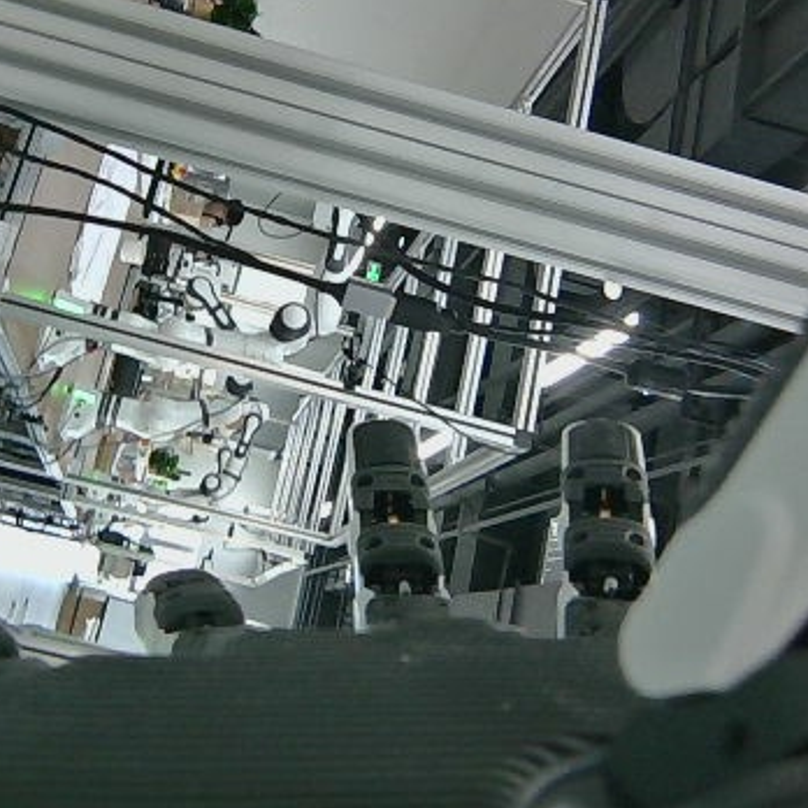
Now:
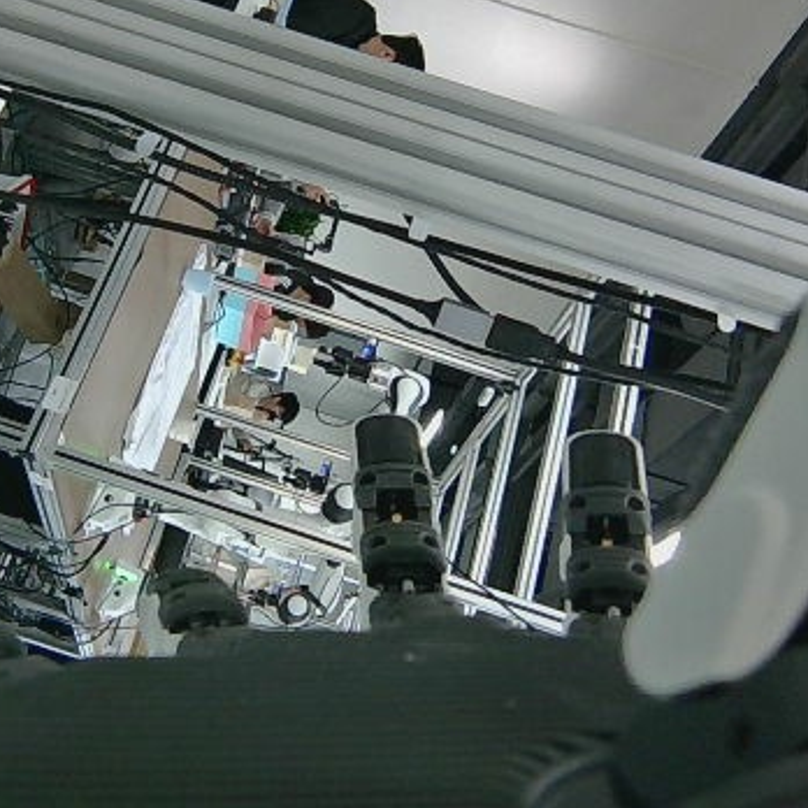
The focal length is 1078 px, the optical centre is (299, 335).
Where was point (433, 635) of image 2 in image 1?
on the gripper
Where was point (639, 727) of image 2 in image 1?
on the gripper
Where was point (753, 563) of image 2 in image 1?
on the gripper
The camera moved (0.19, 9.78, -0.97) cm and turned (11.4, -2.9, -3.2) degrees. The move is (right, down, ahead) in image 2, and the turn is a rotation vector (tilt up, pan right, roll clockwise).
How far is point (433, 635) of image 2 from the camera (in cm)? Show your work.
Same point in image 1: it moves with the camera, so can't triangulate
Estimated depth ~ 9.9 cm
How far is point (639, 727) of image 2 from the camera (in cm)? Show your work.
Same point in image 1: it moves with the camera, so can't triangulate
Estimated depth ~ 7.9 cm
